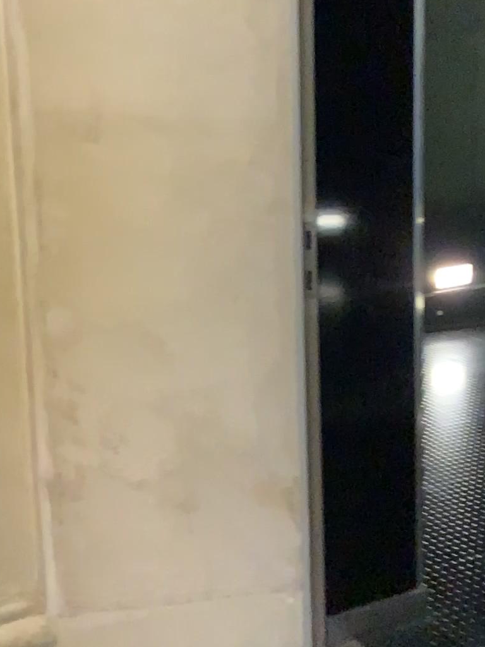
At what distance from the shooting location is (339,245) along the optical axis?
2.48 m

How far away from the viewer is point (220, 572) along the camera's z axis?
259 centimetres

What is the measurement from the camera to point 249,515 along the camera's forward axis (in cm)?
256

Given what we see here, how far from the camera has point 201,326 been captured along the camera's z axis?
7.90 ft

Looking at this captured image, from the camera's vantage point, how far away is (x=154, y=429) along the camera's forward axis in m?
2.45

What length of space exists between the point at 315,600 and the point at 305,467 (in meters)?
0.38

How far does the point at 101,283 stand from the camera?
7.65 feet

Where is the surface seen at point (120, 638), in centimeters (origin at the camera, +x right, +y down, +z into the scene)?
(-30, 78, 256)

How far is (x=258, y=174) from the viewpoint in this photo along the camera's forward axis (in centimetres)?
234

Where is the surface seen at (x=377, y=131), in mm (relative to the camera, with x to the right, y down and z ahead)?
(329, -467, 2453)

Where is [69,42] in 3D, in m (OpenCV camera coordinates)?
(-0.38, -0.62, 2.17)

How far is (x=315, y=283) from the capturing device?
247 cm

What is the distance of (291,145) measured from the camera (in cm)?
234
